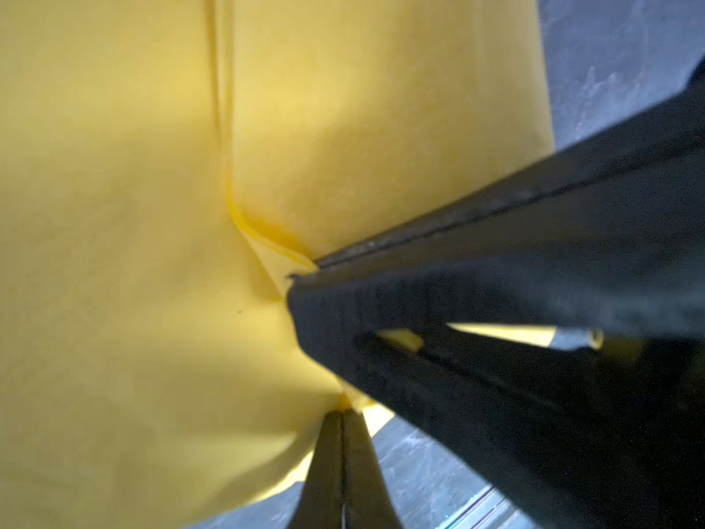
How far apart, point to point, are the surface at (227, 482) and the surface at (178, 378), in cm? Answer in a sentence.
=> The straight-line distance between the surface at (227, 482) and the surface at (178, 378) is 3.4 cm.
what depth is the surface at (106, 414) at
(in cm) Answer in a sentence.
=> The surface at (106, 414) is at a depth of 5.9 cm.
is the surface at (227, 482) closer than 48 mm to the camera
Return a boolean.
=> false
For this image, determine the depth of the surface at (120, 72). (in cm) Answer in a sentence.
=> The camera sees the surface at (120, 72) at a depth of 4.4 cm.
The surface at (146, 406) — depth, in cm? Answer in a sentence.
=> Relative to the camera, the surface at (146, 406) sits at a depth of 6.3 cm.
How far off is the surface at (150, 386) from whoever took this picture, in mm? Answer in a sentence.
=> The estimated depth of the surface at (150, 386) from the camera is 62 mm.
